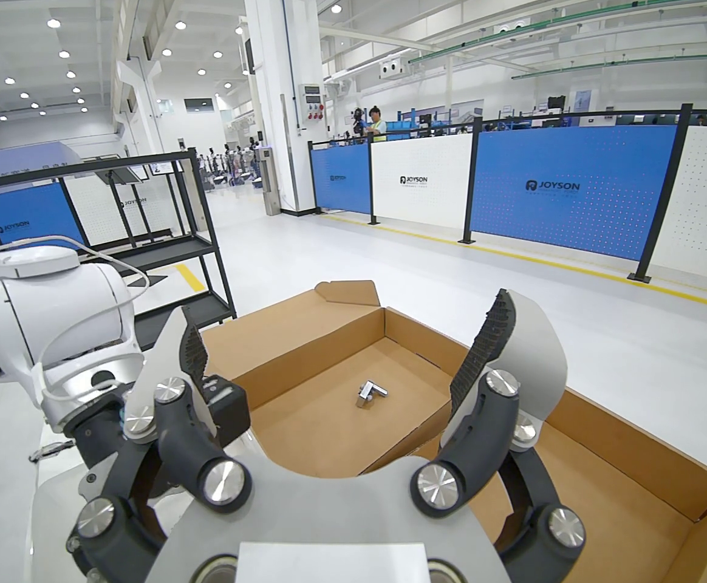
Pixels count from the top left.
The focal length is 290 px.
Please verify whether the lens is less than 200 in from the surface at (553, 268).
yes

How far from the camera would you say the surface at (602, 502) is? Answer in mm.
305 mm

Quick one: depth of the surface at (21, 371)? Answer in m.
0.191 m

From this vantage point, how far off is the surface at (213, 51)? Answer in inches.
183.4 in

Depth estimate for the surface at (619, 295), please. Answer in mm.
1932 mm

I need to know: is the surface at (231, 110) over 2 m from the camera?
yes

